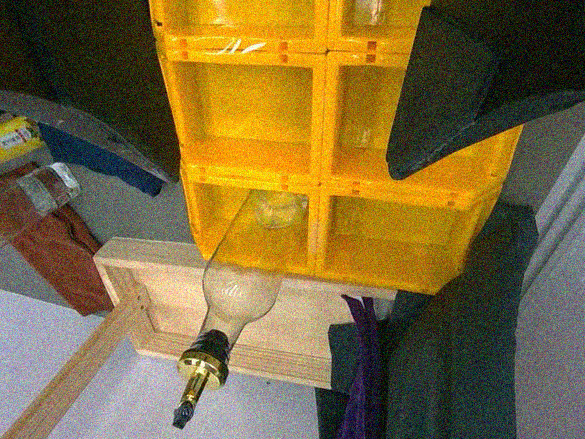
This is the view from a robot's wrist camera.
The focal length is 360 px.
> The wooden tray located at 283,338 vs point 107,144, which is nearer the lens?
Closer: point 107,144
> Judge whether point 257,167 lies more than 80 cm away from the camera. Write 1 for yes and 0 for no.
0
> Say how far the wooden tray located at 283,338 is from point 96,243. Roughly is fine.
About 35 cm.
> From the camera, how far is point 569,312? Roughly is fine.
I'd say 43 cm.
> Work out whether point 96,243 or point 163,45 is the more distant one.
Point 96,243 lies farther out.
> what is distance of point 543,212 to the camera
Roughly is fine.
About 40 cm from the camera.
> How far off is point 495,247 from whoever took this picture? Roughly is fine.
Approximately 31 cm.
